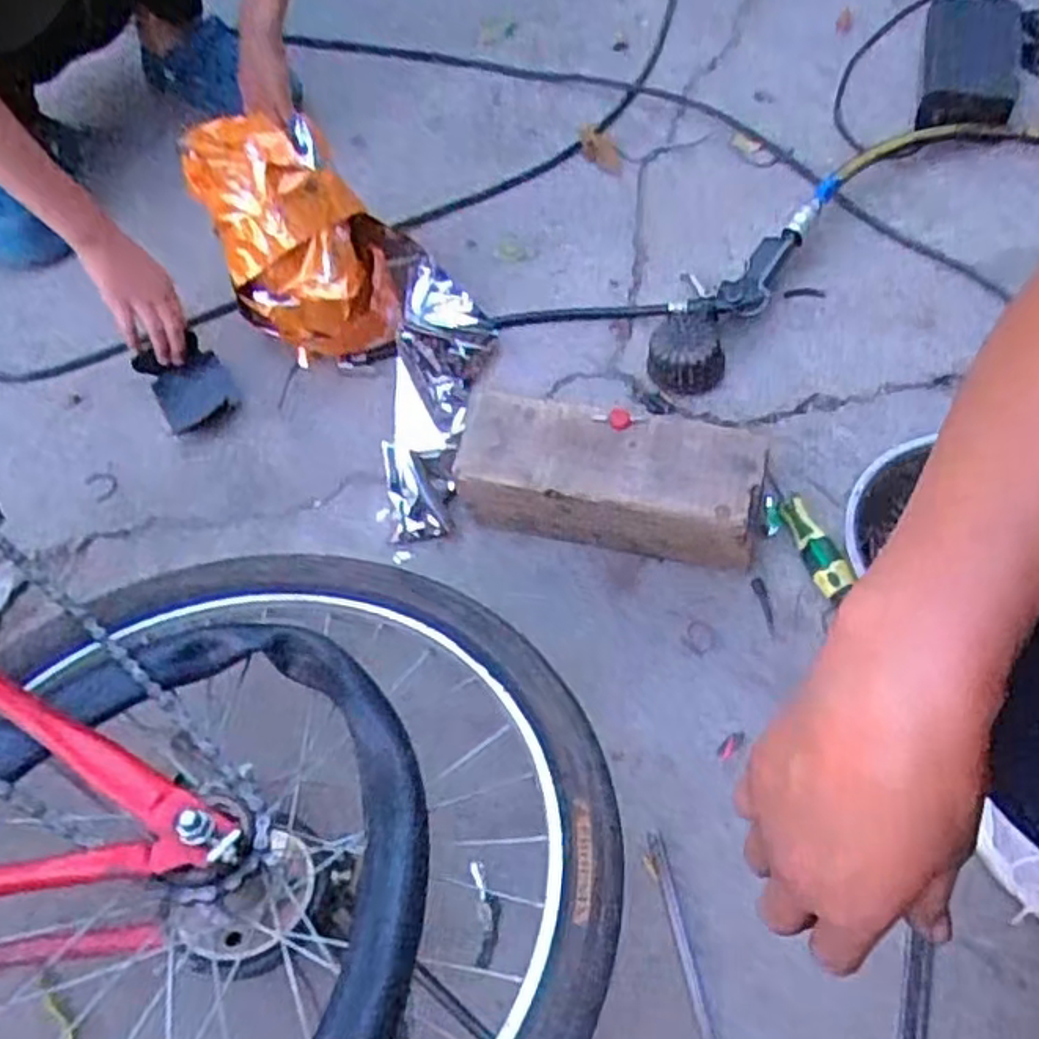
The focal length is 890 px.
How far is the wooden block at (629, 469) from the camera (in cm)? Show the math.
Endpoints: (459, 447), (761, 504)
Physical size ≈ 26.1 cm
Size in the image = √((761 - 459)² + (504 - 447)²) = 307 px
Distance from the camera = focal length × physical size / size in the image = 890 × 26.1 / 307 = 75.7 cm
